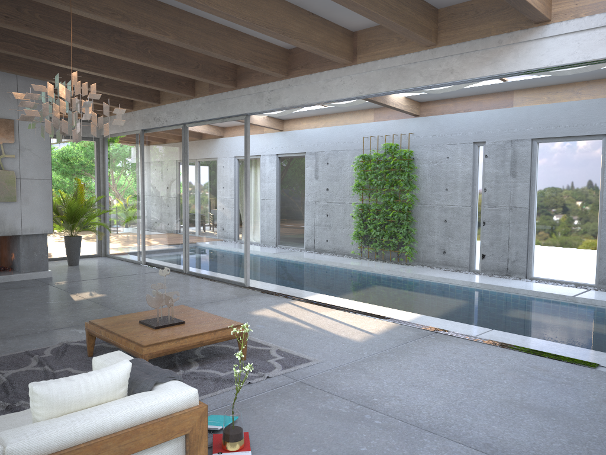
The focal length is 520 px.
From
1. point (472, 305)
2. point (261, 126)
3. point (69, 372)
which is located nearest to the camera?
point (69, 372)

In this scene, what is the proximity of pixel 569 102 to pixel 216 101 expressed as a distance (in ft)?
19.1

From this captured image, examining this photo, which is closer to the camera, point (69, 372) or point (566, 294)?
point (69, 372)

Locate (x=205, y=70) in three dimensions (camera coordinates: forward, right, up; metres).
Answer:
(7.73, -1.43, 2.31)

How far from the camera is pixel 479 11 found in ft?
17.3

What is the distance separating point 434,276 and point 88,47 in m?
6.69

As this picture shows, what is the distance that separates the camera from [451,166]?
10319 mm

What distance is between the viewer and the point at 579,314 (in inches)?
278

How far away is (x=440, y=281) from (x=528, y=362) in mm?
4635

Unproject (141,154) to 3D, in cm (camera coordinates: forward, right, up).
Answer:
(1058, -326, 147)

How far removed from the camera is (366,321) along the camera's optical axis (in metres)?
6.31

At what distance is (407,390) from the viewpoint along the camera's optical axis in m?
4.18

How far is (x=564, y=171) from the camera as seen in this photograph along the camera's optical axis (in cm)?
889

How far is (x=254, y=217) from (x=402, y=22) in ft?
33.2

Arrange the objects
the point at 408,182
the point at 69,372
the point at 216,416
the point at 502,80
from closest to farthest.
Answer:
the point at 216,416, the point at 69,372, the point at 502,80, the point at 408,182

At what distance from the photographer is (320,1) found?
18.4 ft

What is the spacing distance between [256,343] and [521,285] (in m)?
5.30

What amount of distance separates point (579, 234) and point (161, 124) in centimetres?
762

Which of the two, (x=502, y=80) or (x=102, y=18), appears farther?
(x=502, y=80)

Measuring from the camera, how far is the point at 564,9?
4.70m

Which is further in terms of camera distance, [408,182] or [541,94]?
[408,182]

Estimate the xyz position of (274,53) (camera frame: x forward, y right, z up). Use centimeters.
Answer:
(710, -39, 236)

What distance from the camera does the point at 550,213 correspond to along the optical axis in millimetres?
9083
